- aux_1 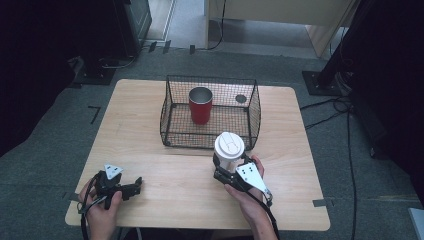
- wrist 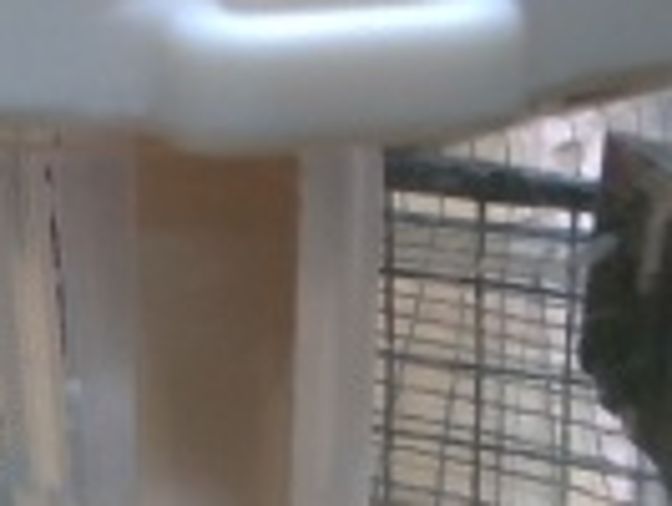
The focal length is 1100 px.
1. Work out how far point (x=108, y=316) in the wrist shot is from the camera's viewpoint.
0.052 m
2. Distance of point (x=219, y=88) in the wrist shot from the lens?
0.045 m
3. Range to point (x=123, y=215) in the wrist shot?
0.049 m
